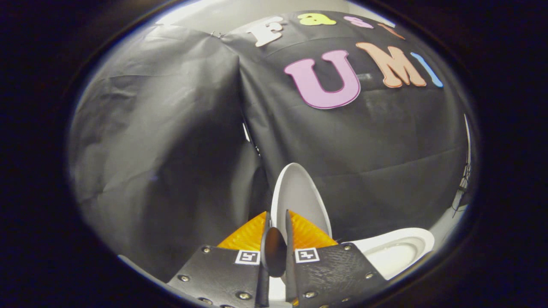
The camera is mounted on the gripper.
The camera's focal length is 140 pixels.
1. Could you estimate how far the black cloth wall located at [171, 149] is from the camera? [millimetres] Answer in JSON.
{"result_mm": 278}
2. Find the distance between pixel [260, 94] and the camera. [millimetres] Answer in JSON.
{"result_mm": 603}
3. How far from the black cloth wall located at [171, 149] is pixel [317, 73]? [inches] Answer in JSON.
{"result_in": 25}
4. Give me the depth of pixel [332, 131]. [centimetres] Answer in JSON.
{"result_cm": 56}
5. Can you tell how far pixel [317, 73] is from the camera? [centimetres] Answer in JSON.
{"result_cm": 50}
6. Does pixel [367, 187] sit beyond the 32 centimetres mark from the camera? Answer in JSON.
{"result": true}
